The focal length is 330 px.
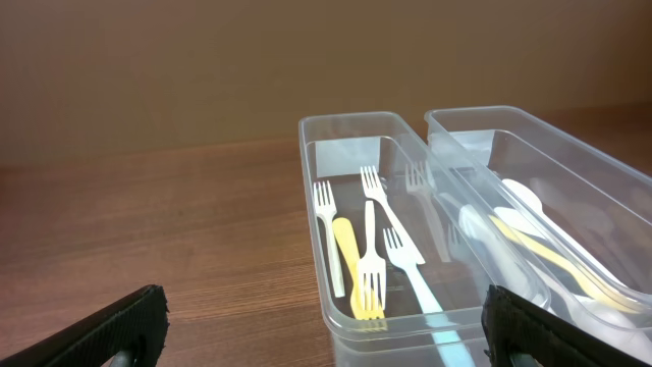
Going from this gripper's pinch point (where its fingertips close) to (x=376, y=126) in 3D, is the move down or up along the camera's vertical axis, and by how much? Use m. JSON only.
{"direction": "up", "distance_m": 0.110}

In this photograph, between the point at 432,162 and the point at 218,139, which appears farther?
the point at 218,139

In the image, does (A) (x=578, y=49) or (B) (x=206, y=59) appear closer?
(B) (x=206, y=59)

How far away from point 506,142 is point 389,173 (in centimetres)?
16.8

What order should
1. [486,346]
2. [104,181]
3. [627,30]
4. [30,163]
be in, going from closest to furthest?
[486,346] < [104,181] < [30,163] < [627,30]

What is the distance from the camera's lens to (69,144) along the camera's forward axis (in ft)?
1.844

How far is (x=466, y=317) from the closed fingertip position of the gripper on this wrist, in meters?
0.124

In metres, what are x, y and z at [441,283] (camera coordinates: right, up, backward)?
(0.111, -0.096, -0.318)

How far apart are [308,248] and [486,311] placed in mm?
284

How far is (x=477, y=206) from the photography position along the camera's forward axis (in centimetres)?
27.4

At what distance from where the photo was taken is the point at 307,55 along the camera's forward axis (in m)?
0.555

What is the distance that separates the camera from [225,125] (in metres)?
0.595

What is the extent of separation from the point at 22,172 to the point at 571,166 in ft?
2.597

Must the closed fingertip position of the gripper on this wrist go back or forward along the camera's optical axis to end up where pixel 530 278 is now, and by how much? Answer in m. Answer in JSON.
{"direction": "forward", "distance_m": 0.104}

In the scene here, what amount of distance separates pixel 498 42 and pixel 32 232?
778 millimetres

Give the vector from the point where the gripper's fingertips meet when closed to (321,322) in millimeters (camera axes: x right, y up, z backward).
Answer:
(-3, -86, -192)

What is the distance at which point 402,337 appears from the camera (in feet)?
0.582

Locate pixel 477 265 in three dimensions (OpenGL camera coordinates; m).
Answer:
(0.153, -0.082, -0.335)

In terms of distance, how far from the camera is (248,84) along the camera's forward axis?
563mm

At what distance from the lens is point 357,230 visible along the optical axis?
387mm

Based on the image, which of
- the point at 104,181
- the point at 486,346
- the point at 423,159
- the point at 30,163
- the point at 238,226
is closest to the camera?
the point at 486,346

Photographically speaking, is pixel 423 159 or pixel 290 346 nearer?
pixel 290 346

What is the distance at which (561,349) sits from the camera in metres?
0.064

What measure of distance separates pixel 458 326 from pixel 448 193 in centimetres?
15.9

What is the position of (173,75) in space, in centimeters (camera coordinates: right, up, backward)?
(-24.9, 17.7, -53.5)

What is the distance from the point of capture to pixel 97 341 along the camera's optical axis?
0.222 ft

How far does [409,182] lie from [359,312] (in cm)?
21.4
